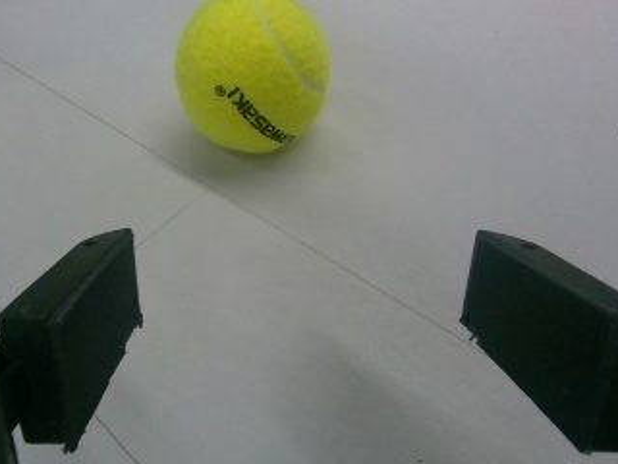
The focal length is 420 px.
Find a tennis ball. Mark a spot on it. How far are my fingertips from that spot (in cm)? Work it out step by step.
Where the fingertips would meet: at (295, 256), depth ≈ 11.2 cm
Tennis ball: at (253, 72), depth ≈ 15.4 cm
Forward = object depth - fingertip depth = 15.4 - 11.2 = 4.2 cm
Right of the fingertips ≈ -1.2 cm
Down from the fingertips ≈ -6.5 cm
Distance = sqrt(forward^2 + right^2 + down^2) = sqrt(4.2^2 + (-1.2)^2 + (-6.5)^2) = 7.8 cm
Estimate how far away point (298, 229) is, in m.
0.172
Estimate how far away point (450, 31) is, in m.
0.271
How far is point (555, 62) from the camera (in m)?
0.244
